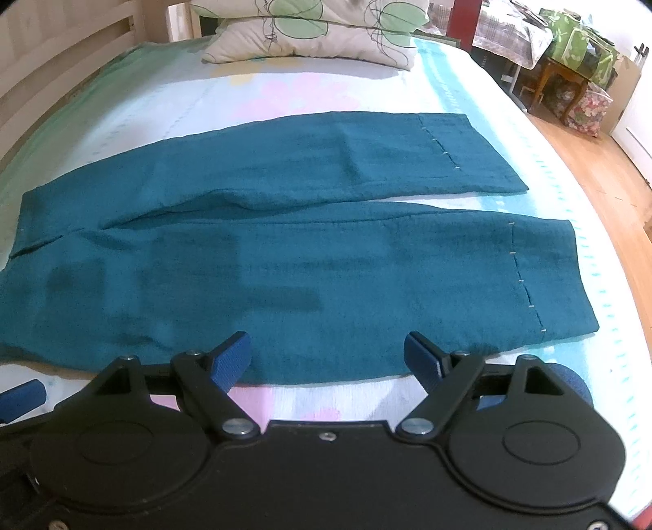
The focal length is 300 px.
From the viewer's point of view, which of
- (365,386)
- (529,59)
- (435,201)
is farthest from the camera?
(529,59)

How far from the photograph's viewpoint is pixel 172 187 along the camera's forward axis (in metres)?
0.382

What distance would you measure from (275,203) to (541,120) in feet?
6.358

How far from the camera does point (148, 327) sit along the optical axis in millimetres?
278

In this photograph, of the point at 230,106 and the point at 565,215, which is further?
the point at 230,106

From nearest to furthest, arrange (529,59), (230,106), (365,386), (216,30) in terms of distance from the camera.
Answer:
(365,386), (230,106), (216,30), (529,59)

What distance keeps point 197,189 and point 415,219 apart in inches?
11.68

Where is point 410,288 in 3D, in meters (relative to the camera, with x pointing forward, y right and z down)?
(0.322, 0.087, 0.016)

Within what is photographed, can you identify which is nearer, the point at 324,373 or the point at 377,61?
the point at 324,373

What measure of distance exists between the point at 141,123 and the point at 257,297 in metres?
0.528

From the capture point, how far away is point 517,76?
1.343 m

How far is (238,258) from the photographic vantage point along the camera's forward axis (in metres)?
0.331

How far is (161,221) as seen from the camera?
1.150 ft

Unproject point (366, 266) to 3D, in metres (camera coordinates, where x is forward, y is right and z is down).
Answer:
(0.336, 0.040, -0.009)

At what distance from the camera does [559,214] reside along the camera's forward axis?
410 millimetres

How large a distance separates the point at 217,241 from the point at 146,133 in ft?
1.227

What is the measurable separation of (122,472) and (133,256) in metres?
0.356

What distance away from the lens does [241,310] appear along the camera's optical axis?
29.8 centimetres

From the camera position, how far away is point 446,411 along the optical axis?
0.062 m

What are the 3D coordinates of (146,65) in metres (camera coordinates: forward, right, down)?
(0.737, -0.652, -0.739)

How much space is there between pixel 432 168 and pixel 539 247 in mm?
204

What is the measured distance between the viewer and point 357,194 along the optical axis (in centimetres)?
38.8

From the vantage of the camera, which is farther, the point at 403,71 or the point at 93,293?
the point at 403,71
